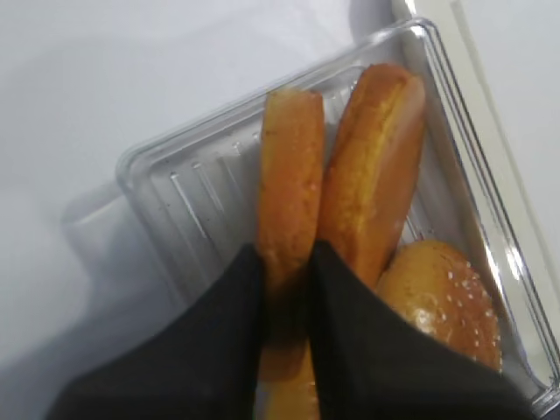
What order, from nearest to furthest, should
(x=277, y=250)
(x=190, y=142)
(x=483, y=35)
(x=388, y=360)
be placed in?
1. (x=388, y=360)
2. (x=277, y=250)
3. (x=190, y=142)
4. (x=483, y=35)

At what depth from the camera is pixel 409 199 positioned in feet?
0.62

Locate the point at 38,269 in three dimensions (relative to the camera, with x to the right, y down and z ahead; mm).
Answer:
(-107, 35, 190)

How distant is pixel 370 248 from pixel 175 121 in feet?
0.35

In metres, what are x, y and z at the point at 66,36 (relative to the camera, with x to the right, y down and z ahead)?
(-0.091, -0.066, 0.185)

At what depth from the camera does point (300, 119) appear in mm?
117

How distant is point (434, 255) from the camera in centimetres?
19.4

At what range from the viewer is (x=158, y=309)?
0.671 feet

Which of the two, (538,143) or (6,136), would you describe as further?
(538,143)

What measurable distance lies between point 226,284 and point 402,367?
0.04 m

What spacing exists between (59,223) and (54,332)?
0.161 ft

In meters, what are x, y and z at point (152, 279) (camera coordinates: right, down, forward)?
(-0.061, 0.042, 0.203)

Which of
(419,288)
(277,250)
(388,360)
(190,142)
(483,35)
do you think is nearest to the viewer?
(388,360)

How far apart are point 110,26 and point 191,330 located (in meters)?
0.16

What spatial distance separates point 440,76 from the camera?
0.23m

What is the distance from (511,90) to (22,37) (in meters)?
0.24

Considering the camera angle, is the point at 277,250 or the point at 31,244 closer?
the point at 277,250

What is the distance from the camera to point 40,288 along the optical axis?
19.1cm

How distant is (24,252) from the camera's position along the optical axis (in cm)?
18.8

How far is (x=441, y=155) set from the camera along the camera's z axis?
0.22 meters

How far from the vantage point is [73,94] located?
187 mm

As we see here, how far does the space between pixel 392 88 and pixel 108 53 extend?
4.91 inches
